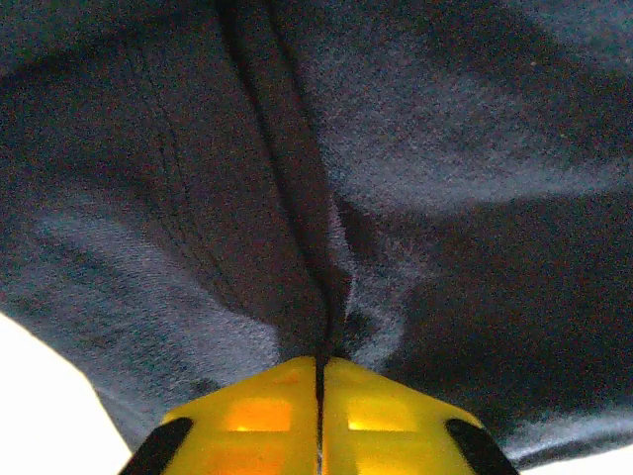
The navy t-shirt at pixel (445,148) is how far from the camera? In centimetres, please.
8.0

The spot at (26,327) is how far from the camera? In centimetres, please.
11.2

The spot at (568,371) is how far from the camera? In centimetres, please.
9.3

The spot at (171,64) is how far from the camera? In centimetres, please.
8.5

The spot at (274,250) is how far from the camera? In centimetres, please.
9.4

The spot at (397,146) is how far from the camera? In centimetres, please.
8.1

